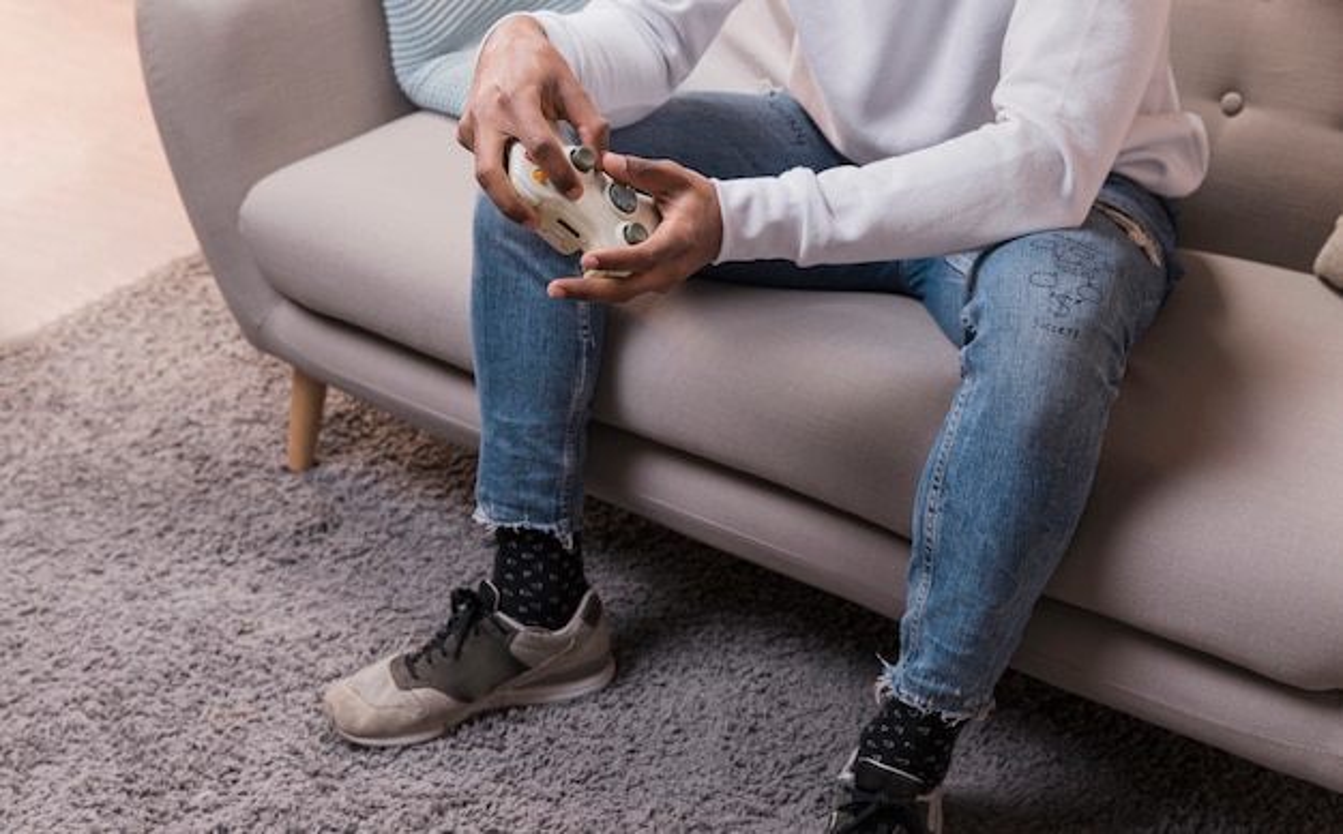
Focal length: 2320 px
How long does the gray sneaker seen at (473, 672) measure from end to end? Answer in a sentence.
The actual length of the gray sneaker seen at (473, 672) is close to 1.0 feet.
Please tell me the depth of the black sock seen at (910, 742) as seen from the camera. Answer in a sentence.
The black sock seen at (910, 742) has a depth from the camera of 7.0 feet.
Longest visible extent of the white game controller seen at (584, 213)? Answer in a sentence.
Tip to tip, the white game controller seen at (584, 213) measures about 0.4 feet.
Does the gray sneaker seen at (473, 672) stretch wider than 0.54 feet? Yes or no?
No
